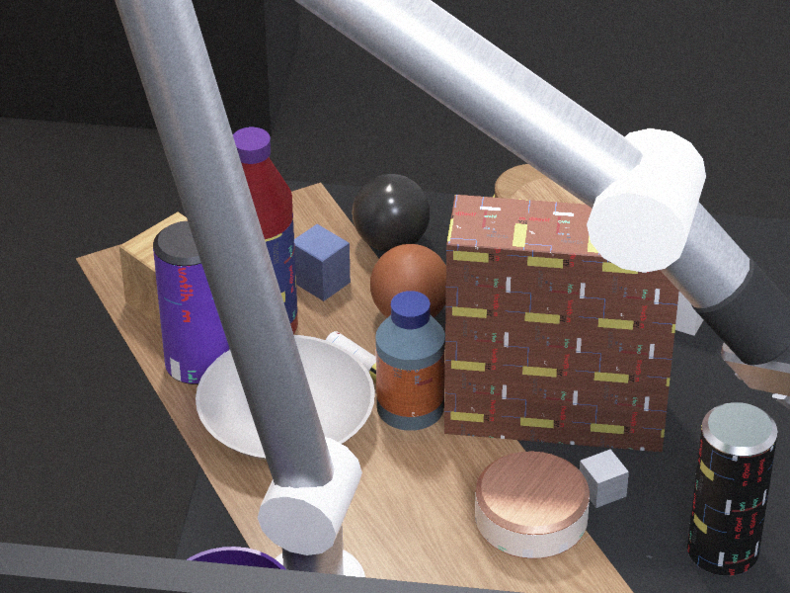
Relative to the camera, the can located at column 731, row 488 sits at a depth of 5.1 feet.
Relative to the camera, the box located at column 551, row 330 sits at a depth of 5.4 feet.
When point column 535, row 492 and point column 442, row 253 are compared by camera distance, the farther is point column 442, row 253.
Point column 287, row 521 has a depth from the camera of 4.9 feet.
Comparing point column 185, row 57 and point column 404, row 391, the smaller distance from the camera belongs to point column 185, row 57.
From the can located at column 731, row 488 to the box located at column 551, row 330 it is 0.6 feet.
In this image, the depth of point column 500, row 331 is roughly 5.4 feet.
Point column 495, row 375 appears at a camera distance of 5.5 feet.
